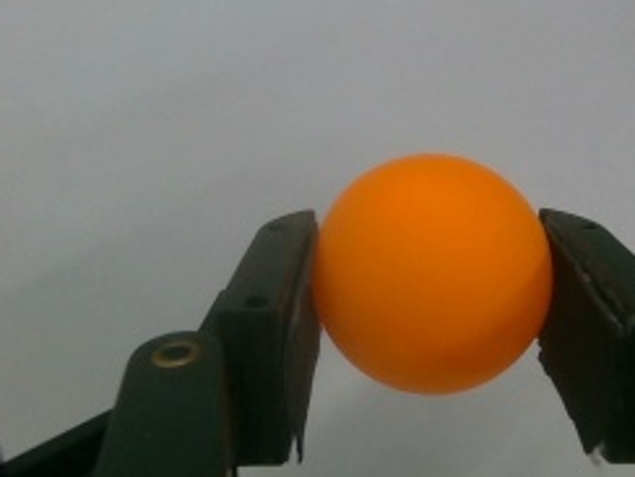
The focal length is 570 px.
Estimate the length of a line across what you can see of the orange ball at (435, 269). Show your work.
Physical span ≈ 3.3 cm
Edges: (348, 357), (514, 191)
Apparent span = √((514 - 348)² + (357 - 191)²) = 235 px
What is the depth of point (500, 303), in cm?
7.3
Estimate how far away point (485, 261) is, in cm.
7.0
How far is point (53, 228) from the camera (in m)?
0.183
